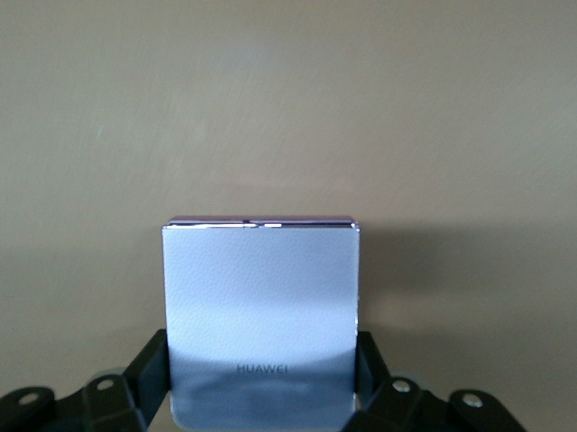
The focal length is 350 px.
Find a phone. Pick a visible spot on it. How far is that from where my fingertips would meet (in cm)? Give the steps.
Where the fingertips would meet: pixel (267, 344), depth ≈ 16.4 cm
Phone: pixel (261, 290), depth ≈ 13.3 cm
Ahead = object depth − fingertip depth = 13.3 − 16.4 = -3.1 cm
Right of the fingertips ≈ 0.0 cm
Down from the fingertips ≈ -3.2 cm
Straight-line distance = √(ahead² + right² + down²) = √((-3.1)² + 0.0² + (-3.2)²) = 4.5 cm
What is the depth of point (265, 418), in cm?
13.7
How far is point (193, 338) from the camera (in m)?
0.134
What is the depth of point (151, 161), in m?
0.173
